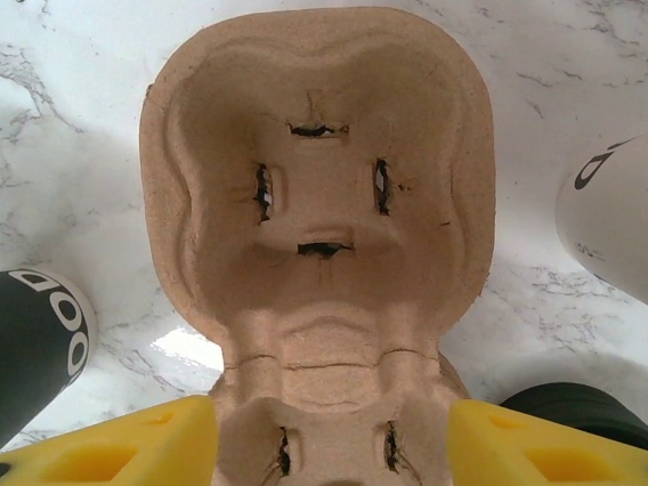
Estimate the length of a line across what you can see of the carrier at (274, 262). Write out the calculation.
Physical span ≈ 10.3 cm
Edge pixels: (153, 262), (491, 262)
Span in pixels = 491 - 153 = 338 px
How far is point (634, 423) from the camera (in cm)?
18.9
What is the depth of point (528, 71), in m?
0.21
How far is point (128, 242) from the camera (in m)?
0.22
